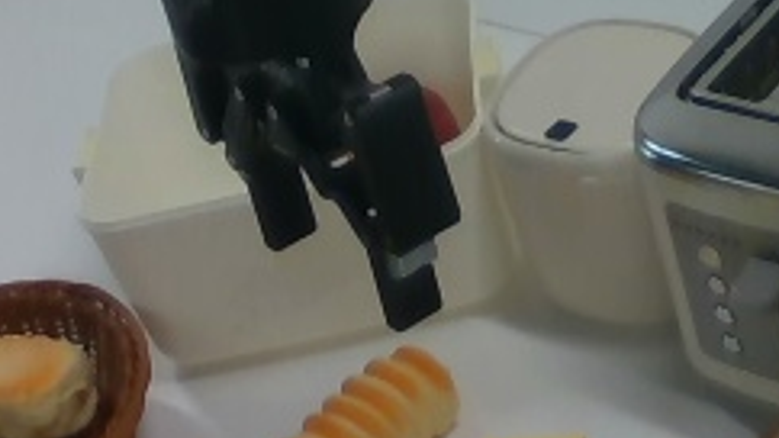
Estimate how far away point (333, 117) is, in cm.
68.3
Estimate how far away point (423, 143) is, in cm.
67.3
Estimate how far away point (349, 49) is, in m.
0.69
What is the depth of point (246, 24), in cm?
66.8
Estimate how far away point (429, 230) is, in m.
0.68
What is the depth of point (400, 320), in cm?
71.3
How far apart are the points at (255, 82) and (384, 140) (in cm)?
7.8
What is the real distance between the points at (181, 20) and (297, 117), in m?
0.05
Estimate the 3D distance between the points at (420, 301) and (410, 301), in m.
0.004
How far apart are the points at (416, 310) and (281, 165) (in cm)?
10.3
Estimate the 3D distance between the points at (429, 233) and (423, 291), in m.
0.04
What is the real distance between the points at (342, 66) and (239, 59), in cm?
3.6
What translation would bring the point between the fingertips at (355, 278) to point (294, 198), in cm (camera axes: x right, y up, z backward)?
-2.7, 2.9, -2.7
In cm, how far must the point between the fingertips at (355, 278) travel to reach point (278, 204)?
4.8
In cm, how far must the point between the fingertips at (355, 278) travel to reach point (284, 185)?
5.1
